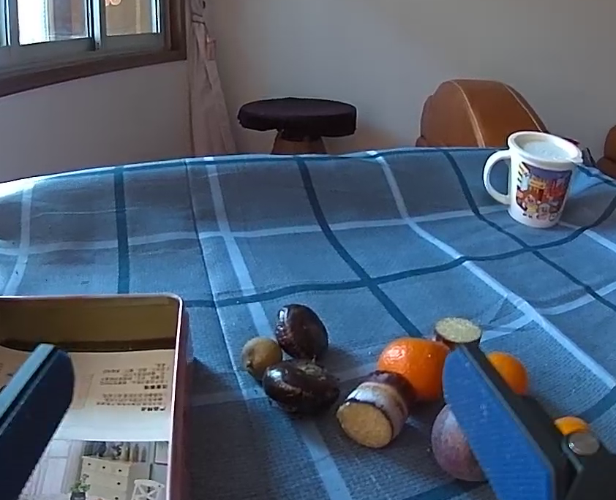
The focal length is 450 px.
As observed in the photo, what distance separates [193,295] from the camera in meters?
0.362

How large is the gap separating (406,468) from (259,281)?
0.684ft

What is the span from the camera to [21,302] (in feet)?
0.848

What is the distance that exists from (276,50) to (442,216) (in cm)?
227.4

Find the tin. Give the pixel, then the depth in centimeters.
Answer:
(79, 444), 21.2 centimeters

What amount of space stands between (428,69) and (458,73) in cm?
18.1

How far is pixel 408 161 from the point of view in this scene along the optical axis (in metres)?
0.554

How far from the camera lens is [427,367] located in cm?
24.2

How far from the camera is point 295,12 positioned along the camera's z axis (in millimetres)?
2349

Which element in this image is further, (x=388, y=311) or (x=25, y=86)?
(x=25, y=86)

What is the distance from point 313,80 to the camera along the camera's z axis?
2.518m

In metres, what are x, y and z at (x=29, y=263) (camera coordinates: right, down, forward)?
(-0.266, 0.017, 0.371)

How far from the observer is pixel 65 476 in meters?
0.191

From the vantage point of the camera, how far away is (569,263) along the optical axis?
43.2 cm

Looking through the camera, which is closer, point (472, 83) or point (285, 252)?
point (285, 252)

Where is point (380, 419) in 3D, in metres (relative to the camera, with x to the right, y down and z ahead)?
(0.039, 0.089, 0.220)

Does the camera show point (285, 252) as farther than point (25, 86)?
No

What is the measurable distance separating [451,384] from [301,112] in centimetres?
214.7
